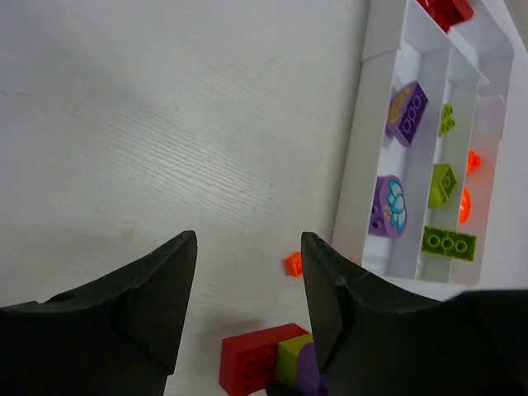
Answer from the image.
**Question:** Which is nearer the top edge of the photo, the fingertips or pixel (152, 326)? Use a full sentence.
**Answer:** The fingertips are closer to the top edge than pixel (152, 326).

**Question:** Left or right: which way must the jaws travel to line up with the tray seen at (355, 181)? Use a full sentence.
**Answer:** Relative to the gripper, the tray seen at (355, 181) is on the right.

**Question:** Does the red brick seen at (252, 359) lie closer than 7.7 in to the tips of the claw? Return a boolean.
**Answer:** true

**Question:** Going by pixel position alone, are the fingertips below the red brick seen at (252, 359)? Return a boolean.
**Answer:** False.

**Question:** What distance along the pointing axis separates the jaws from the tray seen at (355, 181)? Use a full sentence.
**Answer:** Only counting the approach direction, the tray seen at (355, 181) is forward of the fingertip plane by 11.9 cm.

